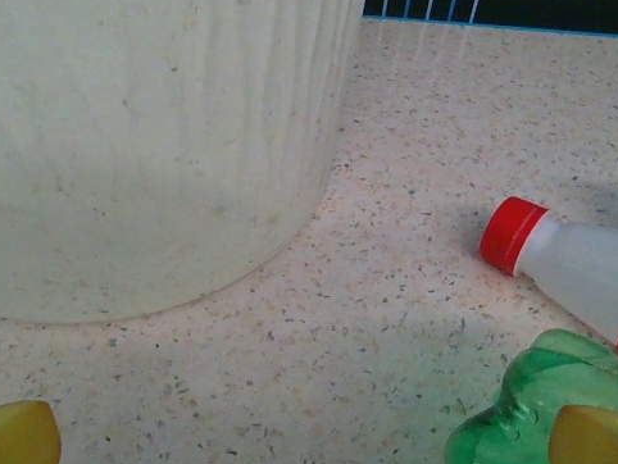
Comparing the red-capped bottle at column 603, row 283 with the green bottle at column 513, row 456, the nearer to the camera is the green bottle.
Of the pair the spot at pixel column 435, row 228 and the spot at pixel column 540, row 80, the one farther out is the spot at pixel column 540, row 80.
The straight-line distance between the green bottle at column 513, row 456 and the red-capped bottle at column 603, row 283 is 9.0 centimeters.
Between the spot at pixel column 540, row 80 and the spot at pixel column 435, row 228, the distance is 17.7 centimeters.
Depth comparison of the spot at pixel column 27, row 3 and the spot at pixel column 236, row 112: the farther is the spot at pixel column 236, row 112.
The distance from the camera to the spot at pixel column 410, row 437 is 16.6 centimeters.
